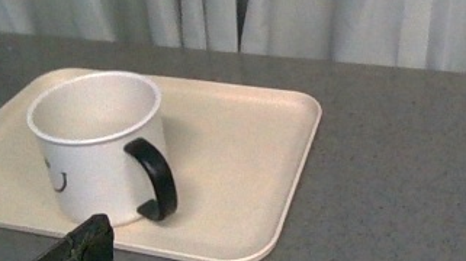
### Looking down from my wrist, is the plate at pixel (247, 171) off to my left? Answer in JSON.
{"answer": true}

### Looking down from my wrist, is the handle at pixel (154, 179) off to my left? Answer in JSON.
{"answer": true}

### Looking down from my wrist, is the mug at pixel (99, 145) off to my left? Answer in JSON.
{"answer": true}

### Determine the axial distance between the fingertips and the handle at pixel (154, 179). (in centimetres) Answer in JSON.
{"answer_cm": 23.9}

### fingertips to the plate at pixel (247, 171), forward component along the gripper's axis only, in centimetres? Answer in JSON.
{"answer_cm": 32.2}

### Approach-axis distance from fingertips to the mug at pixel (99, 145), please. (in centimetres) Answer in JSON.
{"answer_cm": 24.2}

